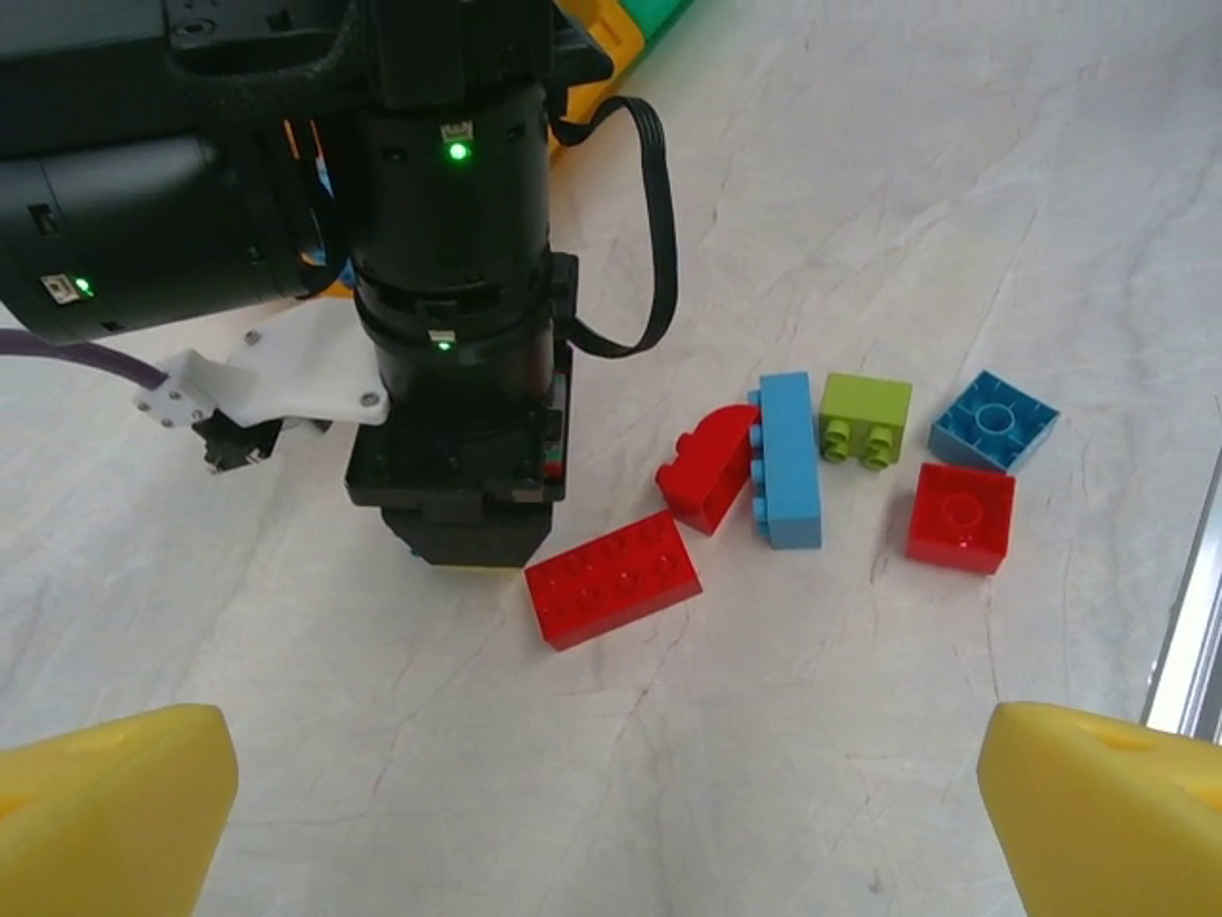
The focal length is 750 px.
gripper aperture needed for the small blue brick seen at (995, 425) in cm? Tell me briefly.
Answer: 3.4 centimeters
